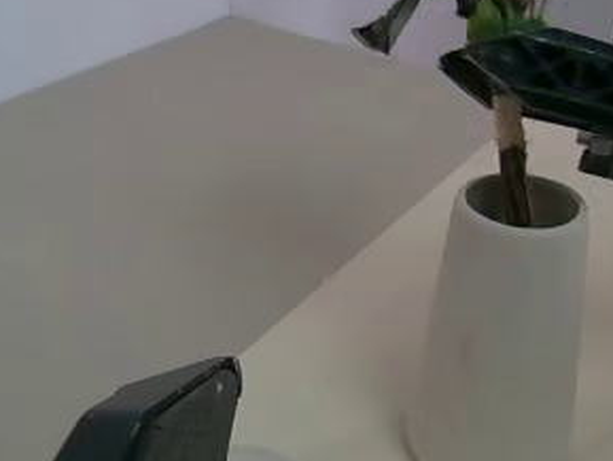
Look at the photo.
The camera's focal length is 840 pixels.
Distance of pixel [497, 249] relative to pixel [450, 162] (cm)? Estimated: 36.4 centimeters.
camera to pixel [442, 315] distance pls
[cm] About 34.7 centimeters.
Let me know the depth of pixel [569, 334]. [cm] 34.0 centimeters from the camera.
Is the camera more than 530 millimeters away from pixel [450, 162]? yep
